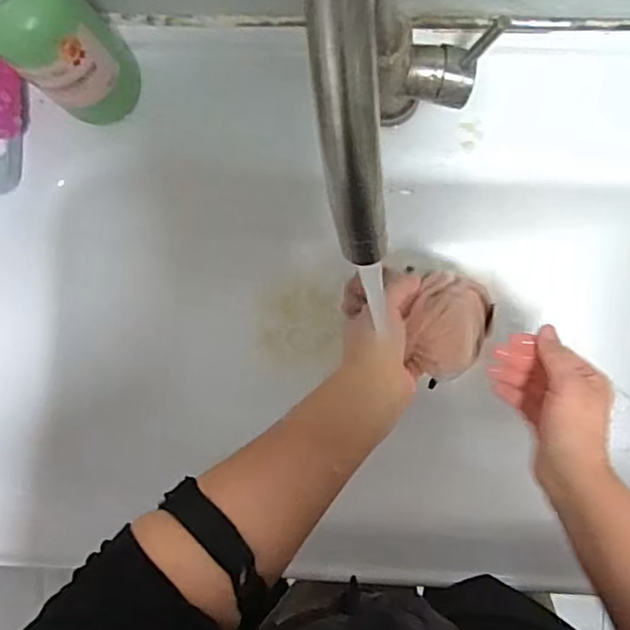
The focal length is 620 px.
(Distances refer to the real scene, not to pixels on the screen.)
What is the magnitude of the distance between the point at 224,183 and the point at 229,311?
0.12 m

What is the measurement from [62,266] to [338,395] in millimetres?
304

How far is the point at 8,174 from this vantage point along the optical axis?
588mm

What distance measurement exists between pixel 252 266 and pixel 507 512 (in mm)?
358

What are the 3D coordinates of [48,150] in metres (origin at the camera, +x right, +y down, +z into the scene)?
(-0.222, -0.130, 0.593)

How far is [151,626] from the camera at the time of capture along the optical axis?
1.094ft

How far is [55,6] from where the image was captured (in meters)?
0.48

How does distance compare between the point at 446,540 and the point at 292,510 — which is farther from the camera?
the point at 446,540

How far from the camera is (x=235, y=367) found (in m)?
0.68

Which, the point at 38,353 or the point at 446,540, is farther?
the point at 38,353

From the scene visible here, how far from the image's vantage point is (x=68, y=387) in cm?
59.8

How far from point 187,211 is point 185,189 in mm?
20

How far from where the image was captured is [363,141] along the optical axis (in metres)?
0.24

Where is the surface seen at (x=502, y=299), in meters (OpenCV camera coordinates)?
(0.205, -0.010, 0.660)

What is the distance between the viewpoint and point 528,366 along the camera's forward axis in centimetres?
48.1

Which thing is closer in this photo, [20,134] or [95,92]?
[95,92]

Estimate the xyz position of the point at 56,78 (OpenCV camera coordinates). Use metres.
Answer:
(-0.179, -0.159, 0.503)

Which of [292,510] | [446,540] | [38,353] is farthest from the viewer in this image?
[38,353]

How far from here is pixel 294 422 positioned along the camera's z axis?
0.41 meters

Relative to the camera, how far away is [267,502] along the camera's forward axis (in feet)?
1.23

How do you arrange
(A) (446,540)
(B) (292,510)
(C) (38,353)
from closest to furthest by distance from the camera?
(B) (292,510) → (A) (446,540) → (C) (38,353)

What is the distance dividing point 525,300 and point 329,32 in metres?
0.48

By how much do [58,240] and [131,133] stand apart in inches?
4.48
